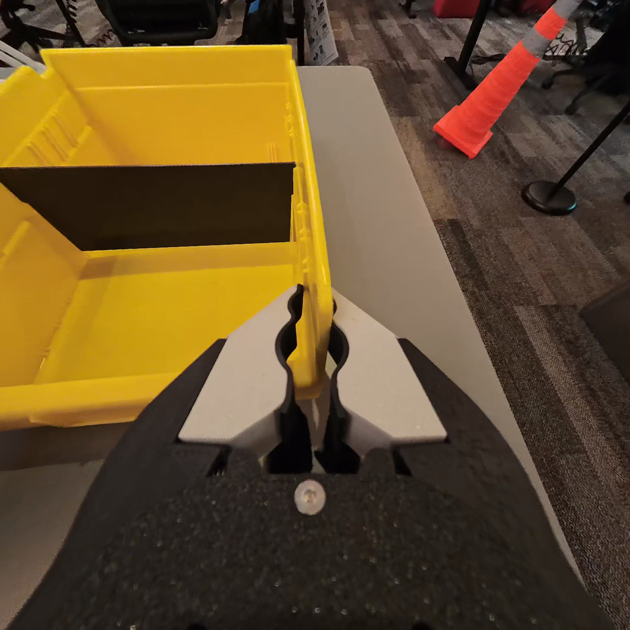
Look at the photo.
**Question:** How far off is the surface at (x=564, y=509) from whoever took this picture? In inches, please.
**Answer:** 27.3 inches

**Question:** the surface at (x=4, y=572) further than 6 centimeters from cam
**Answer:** yes

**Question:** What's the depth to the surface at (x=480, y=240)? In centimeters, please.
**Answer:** 118.8 centimeters

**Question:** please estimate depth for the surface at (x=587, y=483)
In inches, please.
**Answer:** 28.4 inches

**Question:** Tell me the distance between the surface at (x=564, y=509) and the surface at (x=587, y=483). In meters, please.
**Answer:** 0.105 meters

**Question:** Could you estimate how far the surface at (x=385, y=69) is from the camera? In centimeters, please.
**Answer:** 216.2 centimeters

